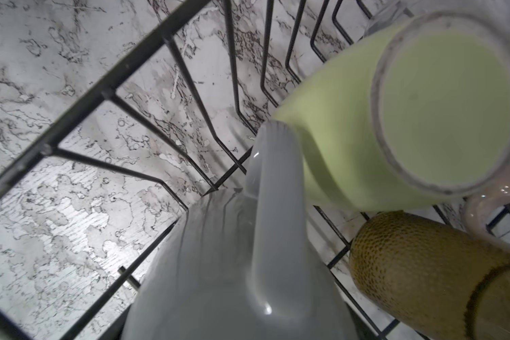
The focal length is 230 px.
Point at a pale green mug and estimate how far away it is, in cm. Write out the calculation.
Pixel: (404, 118)
Edge pixels: (371, 35), (444, 200)
Size in the image = √((444 - 371)² + (200 - 35)²) = 180 px
Real size ≈ 6.0 cm
Depth = focal length × real size / size in the image = 230 × 6.0 / 180 = 7.7 cm
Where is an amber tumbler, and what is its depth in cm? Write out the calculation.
Pixel: (454, 286)
Edge pixels: (430, 336), (478, 240)
Size in the image = √((478 - 430)² + (336 - 240)²) = 107 px
Real size ≈ 5.6 cm
Depth = focal length × real size / size in the image = 230 × 5.6 / 107 = 12.0 cm
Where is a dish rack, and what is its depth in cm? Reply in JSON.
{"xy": [37, 151], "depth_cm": 7.2}
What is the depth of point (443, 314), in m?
0.115
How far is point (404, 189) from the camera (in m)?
0.078
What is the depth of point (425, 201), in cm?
8.2
